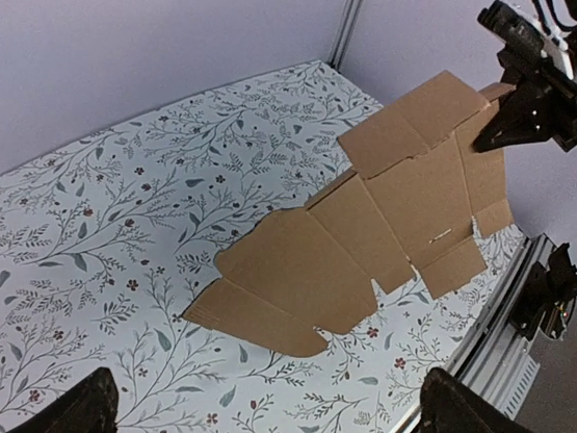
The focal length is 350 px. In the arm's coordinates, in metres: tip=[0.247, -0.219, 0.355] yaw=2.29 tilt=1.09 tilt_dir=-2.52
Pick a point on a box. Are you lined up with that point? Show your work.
Box: pixel (403, 206)
Going straight down, the gripper lands at: (212, 428)
Offset right in the picture: about 0.141 m
Offset up in the picture: about 0.170 m
Picture right, in the arm's axes = (cos(yaw), sin(yaw)) = (cos(2.29), sin(2.29)) = (-0.659, 0.752)
Picture up, in the arm's axes = (-sin(yaw), cos(yaw)) = (-0.752, -0.659)
Move = offset right * picture right + offset up * picture up = 0.141 * (-0.659, 0.752) + 0.170 * (-0.752, -0.659) = (-0.221, -0.006) m
Goal = tip + move = (0.247, -0.219) + (-0.221, -0.006) = (0.026, -0.225) m
Distance to move = sqrt((-0.221)^2 + (-0.006)^2) = 0.221 m
Lined up (within 0.02 m)? 0.221 >= 0.02, so no
